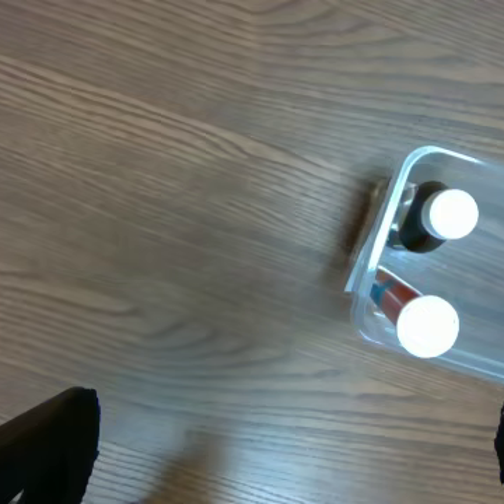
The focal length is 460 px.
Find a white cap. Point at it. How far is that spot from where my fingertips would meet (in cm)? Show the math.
Where the fingertips would meet: at (292, 414), depth: about 9.5 cm
White cap: at (427, 326), depth: about 24.6 cm
Ahead = object depth - fingertip depth = 24.6 - 9.5 = 15.1 cm
Right of the fingertips: about 7.2 cm
Down from the fingertips: about 0.6 cm
Total distance = sqrt(ahead^2 + right^2 + down^2) = sqrt(15.1^2 + 7.2^2 + 0.6^2) = 16.7 cm
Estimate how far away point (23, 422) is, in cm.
7.4
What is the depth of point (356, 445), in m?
0.397
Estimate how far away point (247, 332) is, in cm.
38.5
